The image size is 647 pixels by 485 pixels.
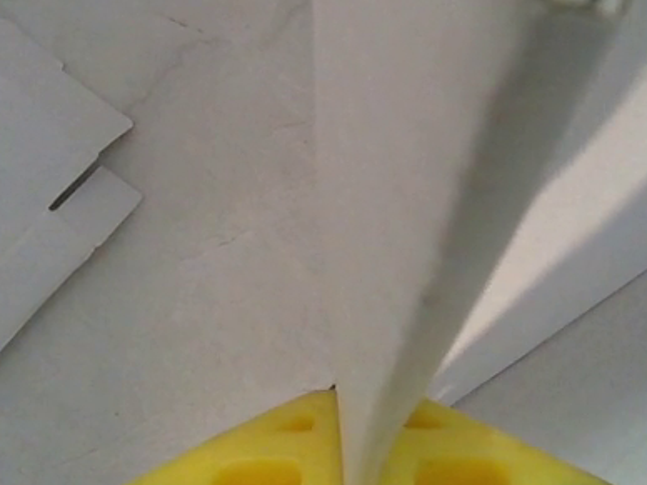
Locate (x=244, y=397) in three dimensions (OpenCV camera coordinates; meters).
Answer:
(-0.034, 0.067, 0.295)

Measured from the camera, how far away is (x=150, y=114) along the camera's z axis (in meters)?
0.312

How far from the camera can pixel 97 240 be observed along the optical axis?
0.282 meters

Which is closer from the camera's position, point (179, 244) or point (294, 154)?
point (179, 244)

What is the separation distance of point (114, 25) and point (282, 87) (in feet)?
0.287

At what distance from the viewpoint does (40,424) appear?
27.5 cm

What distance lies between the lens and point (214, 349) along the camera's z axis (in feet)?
0.973

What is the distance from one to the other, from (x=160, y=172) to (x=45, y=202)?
0.173ft

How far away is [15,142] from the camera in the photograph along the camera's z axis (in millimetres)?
277

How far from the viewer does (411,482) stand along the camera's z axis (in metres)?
0.070

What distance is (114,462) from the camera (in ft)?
0.913

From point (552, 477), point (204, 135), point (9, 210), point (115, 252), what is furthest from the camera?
point (204, 135)

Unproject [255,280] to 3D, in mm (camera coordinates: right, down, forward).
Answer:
(-31, 17, 307)

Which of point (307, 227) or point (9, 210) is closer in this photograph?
point (9, 210)

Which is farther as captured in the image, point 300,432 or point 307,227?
point 307,227

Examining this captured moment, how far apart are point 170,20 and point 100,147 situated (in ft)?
0.264

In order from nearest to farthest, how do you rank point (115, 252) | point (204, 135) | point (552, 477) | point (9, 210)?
point (552, 477), point (9, 210), point (115, 252), point (204, 135)

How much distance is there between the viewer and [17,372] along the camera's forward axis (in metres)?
0.277

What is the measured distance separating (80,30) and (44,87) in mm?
40

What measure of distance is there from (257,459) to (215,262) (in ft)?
0.770

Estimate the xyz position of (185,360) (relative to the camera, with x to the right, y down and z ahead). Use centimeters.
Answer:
(-5.9, 5.1, 29.3)

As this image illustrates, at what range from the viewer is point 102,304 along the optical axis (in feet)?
0.951

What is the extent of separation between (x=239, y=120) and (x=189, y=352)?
0.112 m
